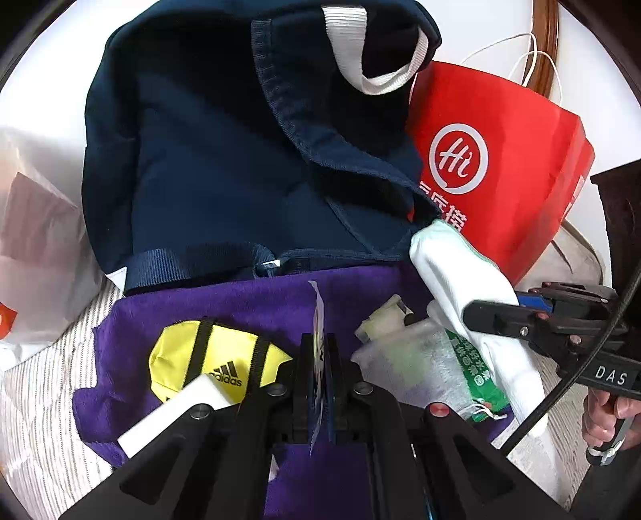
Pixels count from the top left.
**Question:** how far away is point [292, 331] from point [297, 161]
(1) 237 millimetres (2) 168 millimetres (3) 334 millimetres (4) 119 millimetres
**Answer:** 2

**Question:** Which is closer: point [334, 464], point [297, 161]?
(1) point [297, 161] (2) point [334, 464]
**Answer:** 2

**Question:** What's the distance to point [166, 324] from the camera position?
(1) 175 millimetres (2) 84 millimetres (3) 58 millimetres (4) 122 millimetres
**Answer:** 1

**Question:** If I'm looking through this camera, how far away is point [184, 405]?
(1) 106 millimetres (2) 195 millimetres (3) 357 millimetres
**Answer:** 1

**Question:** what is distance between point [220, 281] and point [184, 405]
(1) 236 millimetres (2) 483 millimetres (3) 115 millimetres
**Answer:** 3

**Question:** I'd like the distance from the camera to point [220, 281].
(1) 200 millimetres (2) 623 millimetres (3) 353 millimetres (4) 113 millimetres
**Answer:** 1

